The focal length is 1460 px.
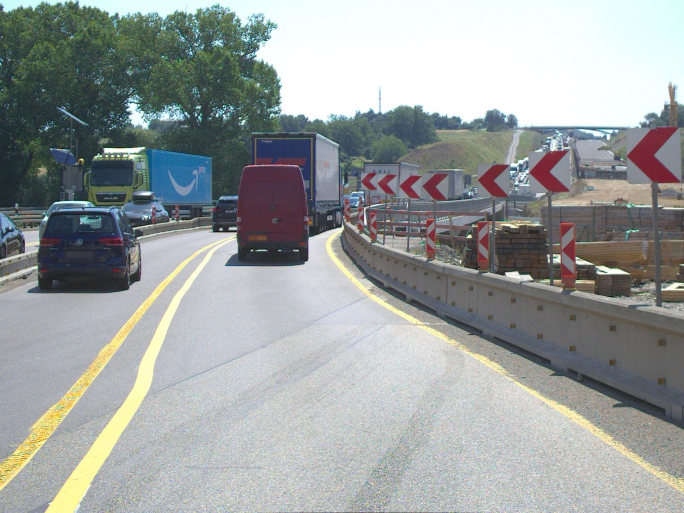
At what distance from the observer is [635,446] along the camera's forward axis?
10.1 metres

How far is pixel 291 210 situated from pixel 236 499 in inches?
1216

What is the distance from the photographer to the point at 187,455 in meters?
9.58

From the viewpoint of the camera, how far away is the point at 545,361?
15728 mm

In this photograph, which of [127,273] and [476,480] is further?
[127,273]

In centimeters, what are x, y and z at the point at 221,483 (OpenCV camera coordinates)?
(-71, 133, 866)

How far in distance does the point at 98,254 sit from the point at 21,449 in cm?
1830

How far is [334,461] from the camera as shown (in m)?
9.46

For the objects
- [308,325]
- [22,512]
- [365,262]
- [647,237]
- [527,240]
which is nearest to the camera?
[22,512]

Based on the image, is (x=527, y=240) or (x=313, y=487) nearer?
(x=313, y=487)

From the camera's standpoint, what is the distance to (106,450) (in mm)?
9933

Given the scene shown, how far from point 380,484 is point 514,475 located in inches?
35.0

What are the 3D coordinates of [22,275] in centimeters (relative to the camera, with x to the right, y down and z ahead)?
(-677, 40, 3114)

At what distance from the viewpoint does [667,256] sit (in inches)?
1612

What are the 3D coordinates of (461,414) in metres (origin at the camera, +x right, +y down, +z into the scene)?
(0.96, 1.26, 11.69)

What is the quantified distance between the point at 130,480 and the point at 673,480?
3.23 metres

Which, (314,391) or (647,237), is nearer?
(314,391)

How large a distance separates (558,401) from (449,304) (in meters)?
11.1

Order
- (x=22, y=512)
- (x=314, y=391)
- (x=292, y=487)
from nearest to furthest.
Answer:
(x=22, y=512) < (x=292, y=487) < (x=314, y=391)

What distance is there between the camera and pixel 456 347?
691 inches

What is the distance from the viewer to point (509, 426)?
35.9ft

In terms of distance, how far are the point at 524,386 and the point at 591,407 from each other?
155 cm

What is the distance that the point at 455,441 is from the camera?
1025 centimetres
